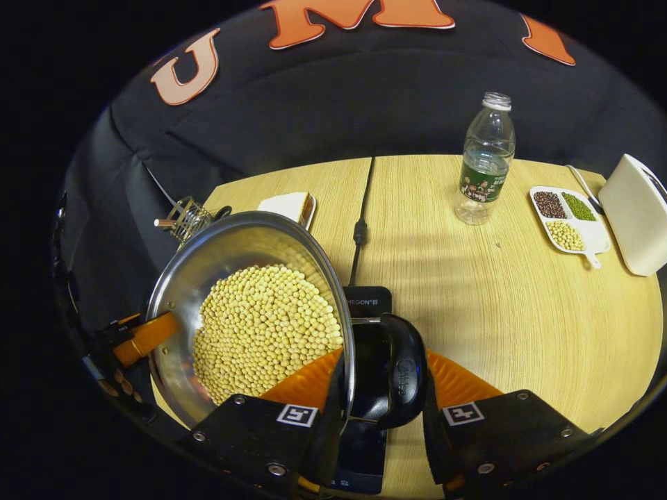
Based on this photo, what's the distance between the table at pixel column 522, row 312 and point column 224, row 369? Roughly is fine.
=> 15 inches
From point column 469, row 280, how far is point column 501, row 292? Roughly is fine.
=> 2 inches
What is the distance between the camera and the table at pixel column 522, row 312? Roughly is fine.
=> 9 inches
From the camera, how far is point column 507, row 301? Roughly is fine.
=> 9 inches
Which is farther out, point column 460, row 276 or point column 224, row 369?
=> Point column 460, row 276
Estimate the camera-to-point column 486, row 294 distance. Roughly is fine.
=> 10 inches
